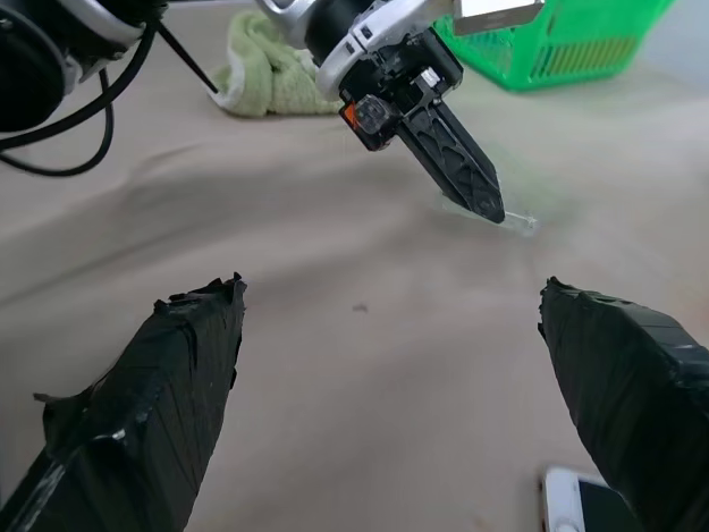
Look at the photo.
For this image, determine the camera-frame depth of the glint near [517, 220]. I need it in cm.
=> 31.4
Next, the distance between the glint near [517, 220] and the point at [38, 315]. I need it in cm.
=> 30.2
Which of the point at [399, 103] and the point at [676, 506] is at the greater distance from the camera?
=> point at [399, 103]
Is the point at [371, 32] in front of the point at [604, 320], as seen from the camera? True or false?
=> false
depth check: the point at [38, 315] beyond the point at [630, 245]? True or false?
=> false
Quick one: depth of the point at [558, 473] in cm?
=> 19.5
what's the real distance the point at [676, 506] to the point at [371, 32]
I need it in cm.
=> 22.3
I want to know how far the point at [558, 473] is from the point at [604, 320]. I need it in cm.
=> 14.9
